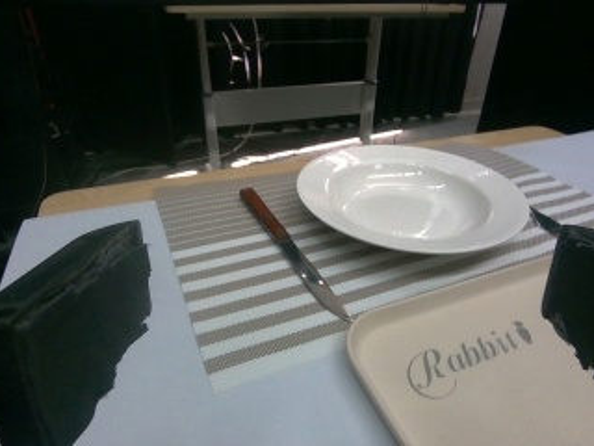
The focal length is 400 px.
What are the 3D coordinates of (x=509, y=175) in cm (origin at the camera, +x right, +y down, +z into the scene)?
(26.2, -5.8, 48.8)

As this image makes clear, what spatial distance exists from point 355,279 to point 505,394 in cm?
13.0

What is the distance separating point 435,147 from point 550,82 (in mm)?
893

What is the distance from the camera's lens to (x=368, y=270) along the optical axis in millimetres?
330

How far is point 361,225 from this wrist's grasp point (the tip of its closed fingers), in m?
0.265

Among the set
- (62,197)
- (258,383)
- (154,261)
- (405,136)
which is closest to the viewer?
(258,383)

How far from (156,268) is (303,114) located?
1.614 meters

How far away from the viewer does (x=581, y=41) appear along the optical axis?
1084mm

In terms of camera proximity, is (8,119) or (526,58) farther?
(526,58)

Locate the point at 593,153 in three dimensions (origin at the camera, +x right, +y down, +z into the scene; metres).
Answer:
(0.422, -0.099, 0.558)

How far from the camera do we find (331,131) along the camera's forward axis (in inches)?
93.98

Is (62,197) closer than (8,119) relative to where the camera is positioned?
Yes

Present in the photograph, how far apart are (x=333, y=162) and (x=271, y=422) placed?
0.933 ft

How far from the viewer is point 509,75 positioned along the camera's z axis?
138.8 cm

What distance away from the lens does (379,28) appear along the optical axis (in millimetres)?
1683

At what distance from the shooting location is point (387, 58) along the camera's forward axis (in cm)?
237.6

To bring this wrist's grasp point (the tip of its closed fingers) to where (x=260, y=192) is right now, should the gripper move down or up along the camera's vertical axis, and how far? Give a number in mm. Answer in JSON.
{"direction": "up", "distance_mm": 41}

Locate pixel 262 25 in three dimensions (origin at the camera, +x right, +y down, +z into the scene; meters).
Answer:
(-0.157, -0.912, 1.859)

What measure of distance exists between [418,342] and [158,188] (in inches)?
13.25

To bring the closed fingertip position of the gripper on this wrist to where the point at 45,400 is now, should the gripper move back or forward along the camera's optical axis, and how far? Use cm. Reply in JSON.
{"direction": "back", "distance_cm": 5.6}

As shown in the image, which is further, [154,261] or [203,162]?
[203,162]

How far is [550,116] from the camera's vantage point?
4.003 ft

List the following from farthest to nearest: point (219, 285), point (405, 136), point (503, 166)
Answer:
point (405, 136)
point (503, 166)
point (219, 285)

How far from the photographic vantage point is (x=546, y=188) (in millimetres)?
457

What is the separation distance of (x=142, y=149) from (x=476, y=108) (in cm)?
234.6

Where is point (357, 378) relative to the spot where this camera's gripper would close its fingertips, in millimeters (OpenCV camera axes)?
(24, 86, 129)

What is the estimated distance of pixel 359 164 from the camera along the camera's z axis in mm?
445
